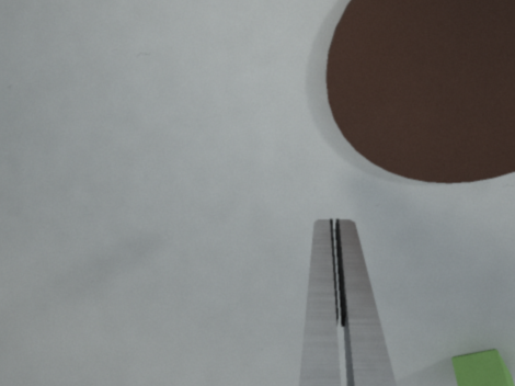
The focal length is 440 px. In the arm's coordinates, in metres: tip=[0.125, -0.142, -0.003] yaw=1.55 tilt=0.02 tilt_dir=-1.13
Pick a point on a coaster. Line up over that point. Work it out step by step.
Coaster: pixel (484, 47)
Spot straight below the gripper: (330, 139)
Offset right in the picture: about 0.047 m
Offset up in the picture: about 0.042 m
Picture right, in the arm's axes = (cos(yaw), sin(yaw)) = (cos(1.55), sin(1.55)) = (0.021, 1.000)
Picture up, in the arm's axes = (-sin(yaw), cos(yaw)) = (-1.000, 0.021)
Move = offset right * picture right + offset up * picture up = 0.047 * (0.021, 1.000) + 0.042 * (-1.000, 0.021) = (-0.041, 0.048) m
New position = tip + move = (0.125, -0.142) + (-0.041, 0.048) = (0.084, -0.094) m
Distance to move = sqrt((-0.041)^2 + 0.048^2) = 0.063 m
Already lined up (within 0.02 m)? 0.063 >= 0.02, so no
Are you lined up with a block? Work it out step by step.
Block: pixel (483, 377)
Spot straight below the gripper: (330, 139)
Offset right in the picture: about 0.100 m
Offset up in the picture: about -0.169 m
Picture right, in the arm's axes = (cos(yaw), sin(yaw)) = (cos(1.55), sin(1.55)) = (0.021, 1.000)
Picture up, in the arm's axes = (-sin(yaw), cos(yaw)) = (-1.000, 0.021)
Move = offset right * picture right + offset up * picture up = 0.100 * (0.021, 1.000) + (-0.169) * (-1.000, 0.021) = (0.171, 0.096) m
New position = tip + move = (0.125, -0.142) + (0.171, 0.096) = (0.296, -0.046) m
Distance to move = sqrt(0.171^2 + 0.096^2) = 0.196 m
Lined up (within 0.02 m)? 0.196 >= 0.02, so no
